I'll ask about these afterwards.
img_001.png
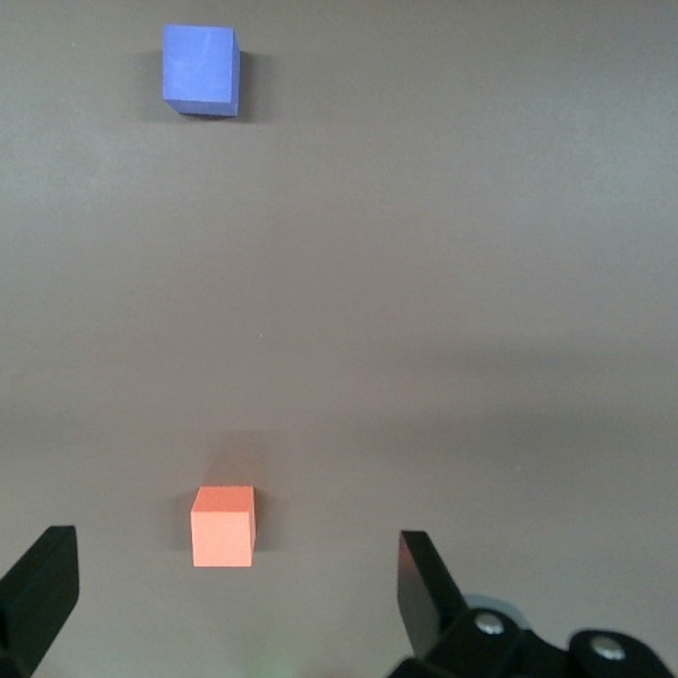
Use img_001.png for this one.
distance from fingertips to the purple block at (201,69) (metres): 0.427
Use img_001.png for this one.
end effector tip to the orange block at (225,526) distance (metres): 0.416
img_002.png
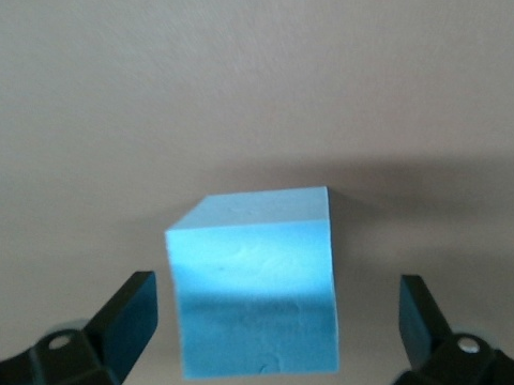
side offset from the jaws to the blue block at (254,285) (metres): 0.009 to the left
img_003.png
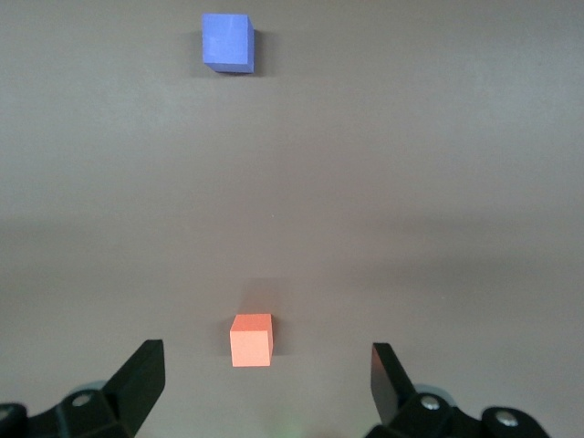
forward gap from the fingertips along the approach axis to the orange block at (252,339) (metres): 0.373
